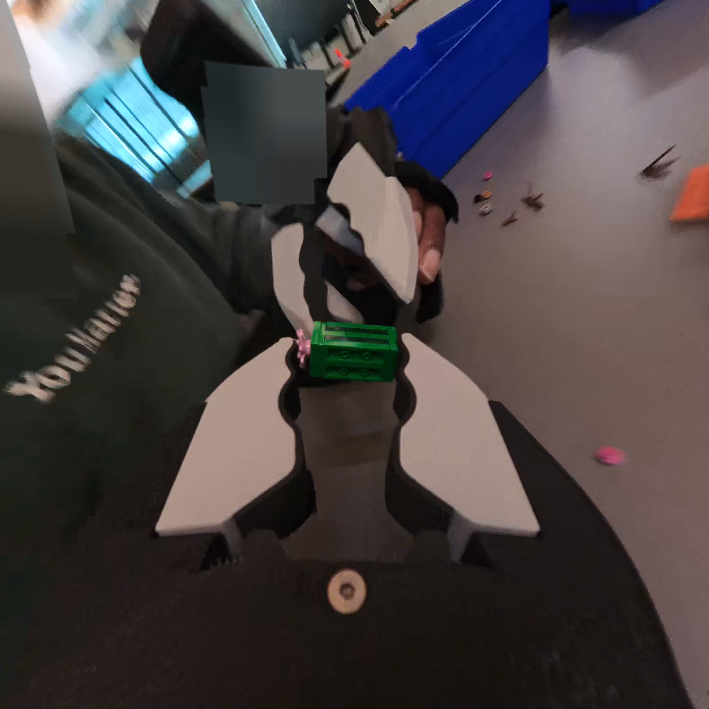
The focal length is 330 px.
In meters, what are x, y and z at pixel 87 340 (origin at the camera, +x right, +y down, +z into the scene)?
(-0.181, -0.009, 0.216)

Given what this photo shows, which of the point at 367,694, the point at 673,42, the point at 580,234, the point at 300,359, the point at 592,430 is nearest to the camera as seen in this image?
the point at 367,694

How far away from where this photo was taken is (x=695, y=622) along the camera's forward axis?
10.9 centimetres

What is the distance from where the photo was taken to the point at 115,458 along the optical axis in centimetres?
20.4

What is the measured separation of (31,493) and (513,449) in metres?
0.23

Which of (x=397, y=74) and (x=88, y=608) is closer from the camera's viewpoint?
(x=88, y=608)

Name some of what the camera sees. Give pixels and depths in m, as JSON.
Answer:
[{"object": "pink flower", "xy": [302, 348], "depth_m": 0.124}, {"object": "green block", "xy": [353, 356], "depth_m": 0.122}, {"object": "blue bin", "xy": [463, 100], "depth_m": 0.379}]

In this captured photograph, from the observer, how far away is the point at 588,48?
42.2 centimetres

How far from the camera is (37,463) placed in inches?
6.72

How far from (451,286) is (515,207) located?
0.10 m

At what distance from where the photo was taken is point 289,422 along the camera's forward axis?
0.289 feet

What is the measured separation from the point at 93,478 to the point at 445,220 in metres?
0.26

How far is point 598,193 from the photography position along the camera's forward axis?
0.839 feet

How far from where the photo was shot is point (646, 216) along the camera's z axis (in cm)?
22.0

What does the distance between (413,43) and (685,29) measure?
0.79m

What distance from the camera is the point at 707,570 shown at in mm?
115

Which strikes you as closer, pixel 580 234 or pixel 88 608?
pixel 88 608

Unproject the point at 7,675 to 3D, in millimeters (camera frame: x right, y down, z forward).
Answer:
(-166, 153, 148)
